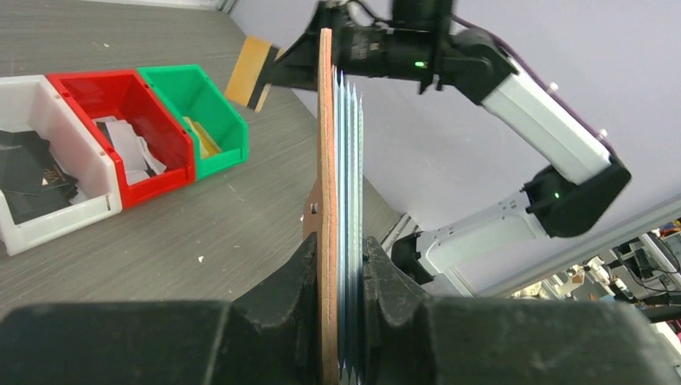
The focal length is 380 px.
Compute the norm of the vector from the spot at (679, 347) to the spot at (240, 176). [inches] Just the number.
199.3
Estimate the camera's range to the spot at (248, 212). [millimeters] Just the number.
642
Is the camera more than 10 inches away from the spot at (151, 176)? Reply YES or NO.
YES
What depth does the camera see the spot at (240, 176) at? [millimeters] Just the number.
677
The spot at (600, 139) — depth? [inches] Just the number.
18.6
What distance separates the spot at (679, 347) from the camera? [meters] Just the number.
3.757
